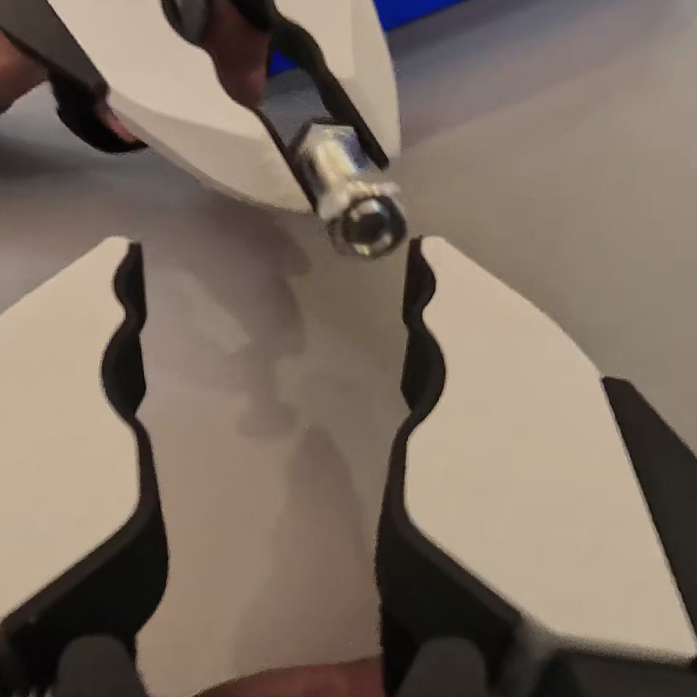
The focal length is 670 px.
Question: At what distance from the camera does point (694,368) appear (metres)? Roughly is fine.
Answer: ~0.22 metres

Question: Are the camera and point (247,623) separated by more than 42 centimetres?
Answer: no

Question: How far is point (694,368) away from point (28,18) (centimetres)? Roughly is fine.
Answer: ~22 centimetres

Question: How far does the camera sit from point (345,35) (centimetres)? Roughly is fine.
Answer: ~15 centimetres

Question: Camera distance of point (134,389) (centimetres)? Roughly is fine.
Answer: ~10 centimetres

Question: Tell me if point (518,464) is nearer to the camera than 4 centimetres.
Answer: no

